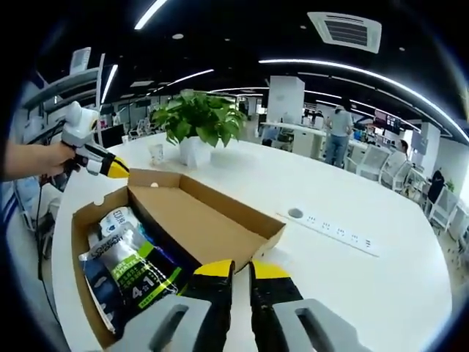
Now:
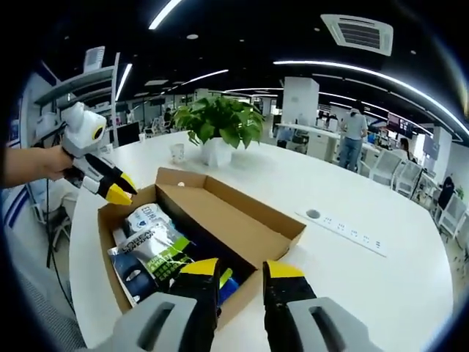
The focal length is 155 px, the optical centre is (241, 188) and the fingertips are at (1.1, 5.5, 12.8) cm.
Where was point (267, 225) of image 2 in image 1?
[245, 226]
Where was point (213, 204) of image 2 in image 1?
[188, 205]
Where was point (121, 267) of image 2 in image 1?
[90, 273]
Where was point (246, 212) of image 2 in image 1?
[223, 212]
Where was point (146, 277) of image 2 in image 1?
[111, 284]
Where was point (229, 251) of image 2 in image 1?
[187, 256]
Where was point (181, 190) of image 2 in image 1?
[154, 191]
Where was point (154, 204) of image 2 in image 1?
[126, 208]
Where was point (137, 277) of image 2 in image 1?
[103, 284]
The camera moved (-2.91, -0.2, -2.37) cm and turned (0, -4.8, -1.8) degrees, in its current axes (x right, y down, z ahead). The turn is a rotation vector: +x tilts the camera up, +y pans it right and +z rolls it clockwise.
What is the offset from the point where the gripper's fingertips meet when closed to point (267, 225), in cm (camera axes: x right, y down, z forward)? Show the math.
Same point in image 1: (245, 226)
Lens distortion: too large to triangulate
Depth by eye ≈ 31.6 cm
Right of the camera ≈ 5.6 cm
Down from the camera ≈ 7.8 cm
From the fingertips = (right, down, depth) − fingertips = (5.6, 7.8, 31.6) − (1.1, 5.5, 12.8) = (4.5, 2.3, 18.8) cm
Between the fingers? no
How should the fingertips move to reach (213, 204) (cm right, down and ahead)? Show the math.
Same point in image 1: (188, 205)
Lens distortion: too large to triangulate
Depth by eye ≈ 33.0 cm
Right of the camera ≈ -5.9 cm
Down from the camera ≈ 3.6 cm
From the fingertips = (right, down, depth) − fingertips = (-5.9, 3.6, 33.0) − (1.1, 5.5, 12.8) = (-7.0, -1.9, 20.2) cm
Between the fingers? no
